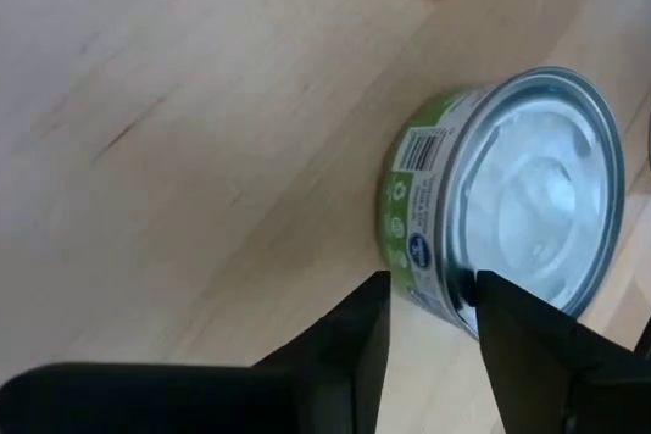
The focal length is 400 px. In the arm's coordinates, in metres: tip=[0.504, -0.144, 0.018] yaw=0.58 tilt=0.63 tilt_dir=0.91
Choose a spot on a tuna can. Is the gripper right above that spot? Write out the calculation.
Tuna can: at (501, 189)
Going straight down, the gripper lands at: (421, 287)
Gap right in the picture ≈ 0.020 m
Gap up in the picture ≈ 0.027 m
Picture right, in the arm's axes = (cos(yaw), sin(yaw)) = (cos(0.58), sin(0.58)) = (0.836, 0.548)
Picture up, in the arm's axes = (-sin(yaw), cos(yaw)) = (-0.548, 0.836)
Move = gap right * picture right + gap up * picture up = 0.020 * (0.836, 0.548) + 0.027 * (-0.548, 0.836) = (0.002, 0.034) m
Goal = tip + move = (0.504, -0.144) + (0.002, 0.034) = (0.506, -0.110) m
Distance to move = sqrt(0.002^2 + 0.034^2) = 0.034 m
Lined up (within 0.02 m)? 0.034 >= 0.02, so no
